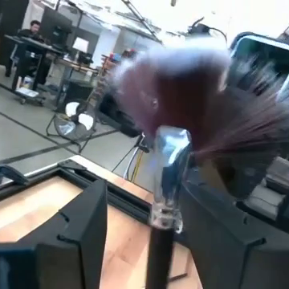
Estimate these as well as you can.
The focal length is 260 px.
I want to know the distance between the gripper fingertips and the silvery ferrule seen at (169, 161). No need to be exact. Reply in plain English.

The gap from the gripper tips to the silvery ferrule seen at (169, 161) is around 0.02 metres.

